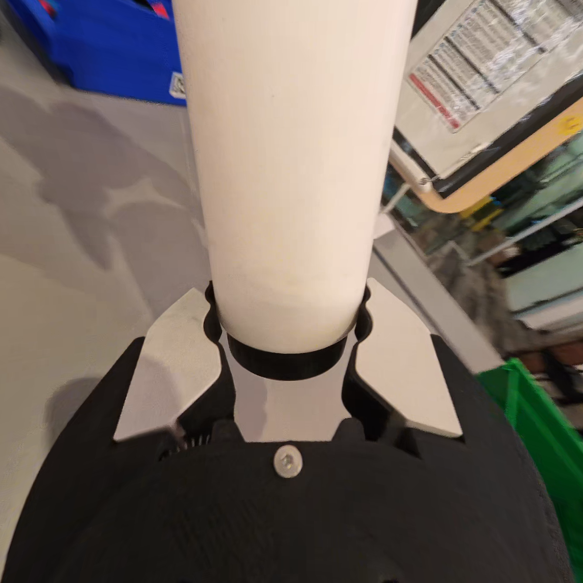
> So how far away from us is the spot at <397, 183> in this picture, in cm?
I'd estimate 347.3 cm.
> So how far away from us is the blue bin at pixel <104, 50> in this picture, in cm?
I'd estimate 27.0 cm.
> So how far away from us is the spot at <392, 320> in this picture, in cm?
I'd estimate 9.5 cm.
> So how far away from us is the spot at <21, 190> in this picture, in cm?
I'd estimate 20.3 cm.
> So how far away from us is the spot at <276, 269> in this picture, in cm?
I'd estimate 8.0 cm.
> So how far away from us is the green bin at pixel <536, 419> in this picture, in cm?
I'd estimate 33.5 cm.
